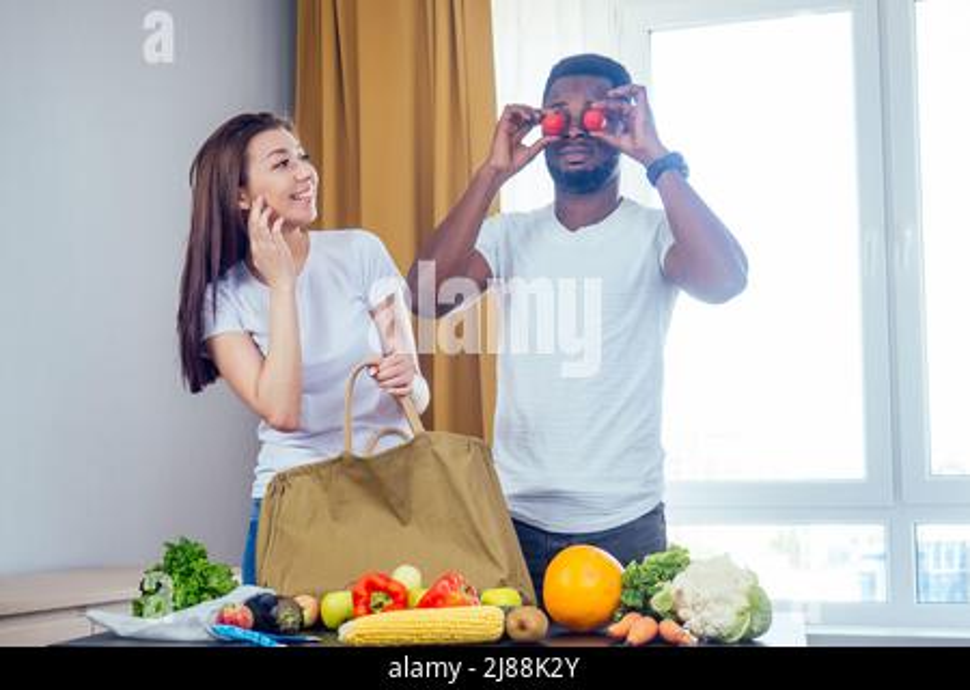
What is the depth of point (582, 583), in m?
1.354
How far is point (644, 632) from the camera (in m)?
1.289
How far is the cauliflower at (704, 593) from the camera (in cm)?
130.5
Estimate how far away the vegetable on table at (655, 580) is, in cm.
135.3
